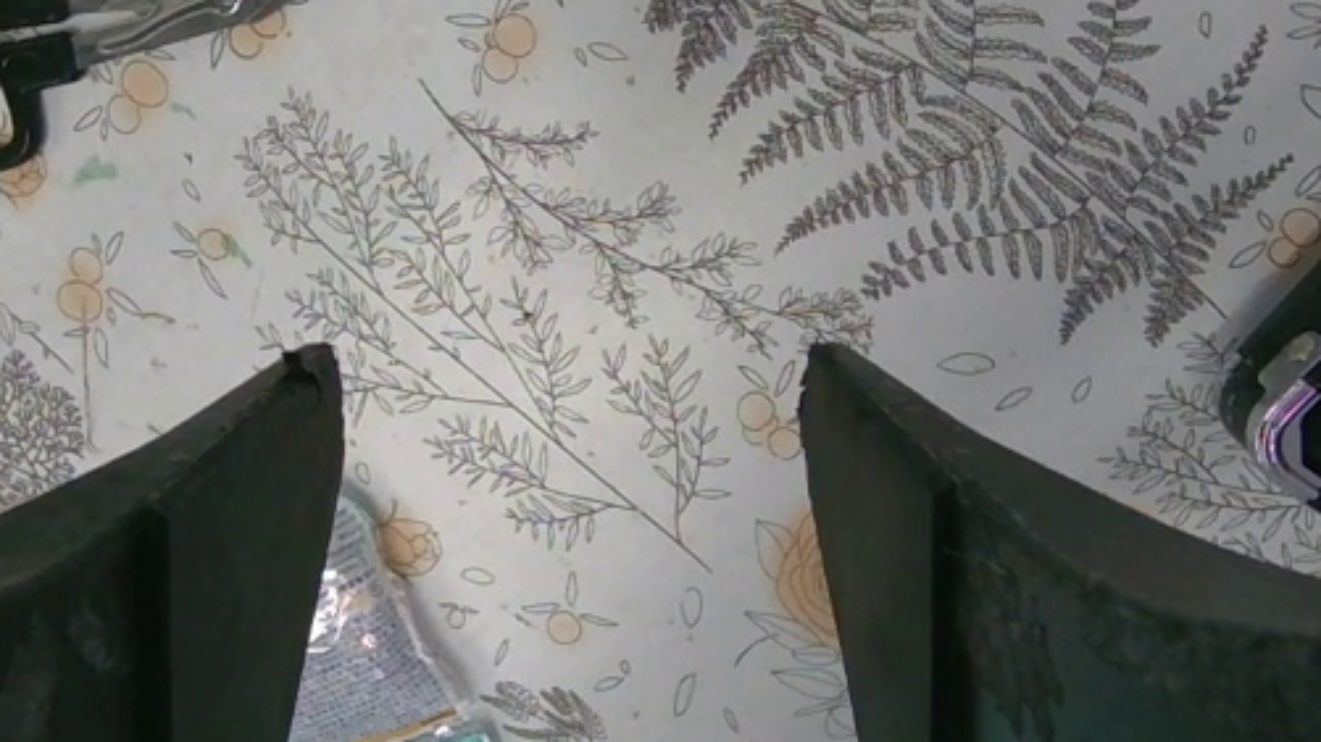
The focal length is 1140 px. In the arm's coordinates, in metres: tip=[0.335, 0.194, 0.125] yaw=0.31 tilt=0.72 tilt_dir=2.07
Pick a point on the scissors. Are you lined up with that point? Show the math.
Scissors: pixel (174, 3)
Spot straight below the gripper: (661, 216)
Offset right in the image ≈ -0.118 m
Offset up in the image ≈ 0.049 m
Image right, in the arm's axes = (cos(yaw), sin(yaw)) = (cos(0.31), sin(0.31)) = (0.952, 0.305)
Image up, in the arm's axes = (-sin(yaw), cos(yaw)) = (-0.305, 0.952)
Move = offset right × image right + offset up × image up = -0.118 × (0.952, 0.305) + 0.049 × (-0.305, 0.952) = (-0.127, 0.011) m
Goal = tip + move = (0.335, 0.194) + (-0.127, 0.011) = (0.208, 0.205) m
Length of the move = √((-0.127)² + 0.011²) = 0.127 m
Lined up (within 0.02 m)? 0.127 ≥ 0.02, so no
